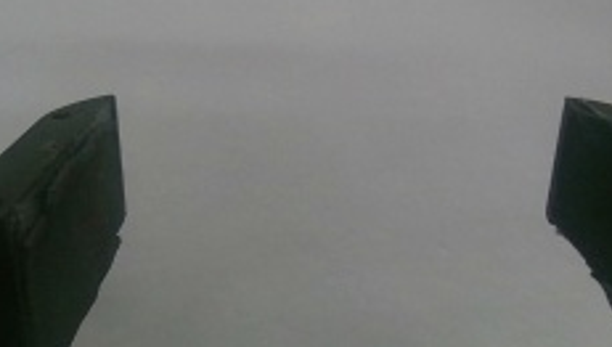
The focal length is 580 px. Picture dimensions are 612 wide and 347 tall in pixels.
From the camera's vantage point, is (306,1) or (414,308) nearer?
(414,308)

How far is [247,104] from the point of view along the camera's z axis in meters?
0.156

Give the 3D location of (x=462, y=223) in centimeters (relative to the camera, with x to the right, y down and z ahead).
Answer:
(3.9, 1.2, 15.0)

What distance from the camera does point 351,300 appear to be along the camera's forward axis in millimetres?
134

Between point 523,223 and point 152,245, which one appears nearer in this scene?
point 152,245

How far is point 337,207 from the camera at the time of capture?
0.145 metres

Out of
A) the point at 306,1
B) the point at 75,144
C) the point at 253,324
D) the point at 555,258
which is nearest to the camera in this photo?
the point at 75,144

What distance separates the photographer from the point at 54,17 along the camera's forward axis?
0.521 feet

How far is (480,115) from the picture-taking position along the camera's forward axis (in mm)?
170

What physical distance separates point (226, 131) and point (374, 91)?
0.046 meters

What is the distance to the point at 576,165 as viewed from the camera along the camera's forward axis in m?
0.099

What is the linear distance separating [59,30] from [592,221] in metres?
0.139

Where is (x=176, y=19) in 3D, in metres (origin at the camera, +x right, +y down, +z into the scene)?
(-0.039, -0.046, 0.166)

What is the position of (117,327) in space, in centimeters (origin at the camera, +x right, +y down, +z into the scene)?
(-3.9, 3.2, 12.1)

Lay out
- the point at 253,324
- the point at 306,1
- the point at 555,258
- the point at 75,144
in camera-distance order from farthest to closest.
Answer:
1. the point at 306,1
2. the point at 555,258
3. the point at 253,324
4. the point at 75,144

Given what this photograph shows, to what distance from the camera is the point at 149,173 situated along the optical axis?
0.460ft

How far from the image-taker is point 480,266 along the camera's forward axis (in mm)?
145

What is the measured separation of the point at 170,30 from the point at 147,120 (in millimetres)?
33

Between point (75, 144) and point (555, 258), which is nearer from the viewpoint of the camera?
point (75, 144)

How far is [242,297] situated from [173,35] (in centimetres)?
7.9

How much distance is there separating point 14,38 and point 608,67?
0.603 ft

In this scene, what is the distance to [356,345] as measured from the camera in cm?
12.9
